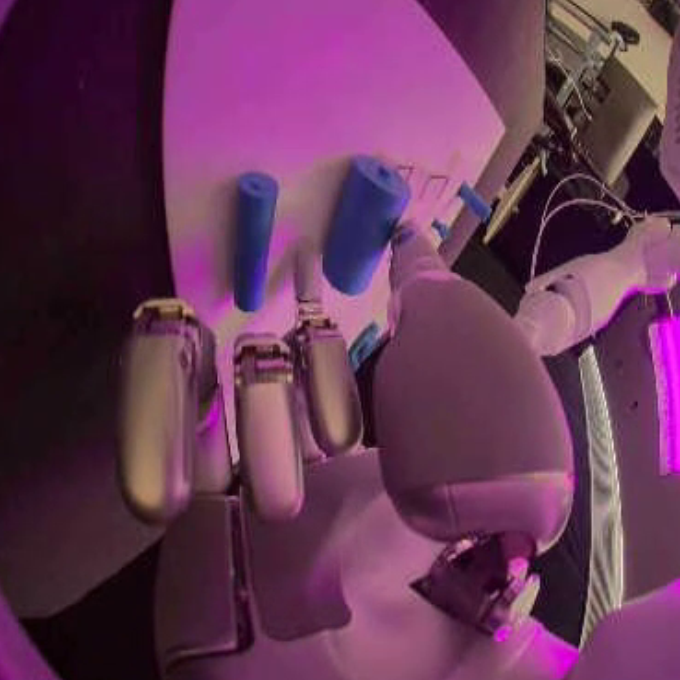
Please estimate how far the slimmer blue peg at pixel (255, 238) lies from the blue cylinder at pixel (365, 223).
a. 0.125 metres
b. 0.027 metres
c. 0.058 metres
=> c
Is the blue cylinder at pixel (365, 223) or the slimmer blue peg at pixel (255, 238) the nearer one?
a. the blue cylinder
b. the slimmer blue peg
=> b
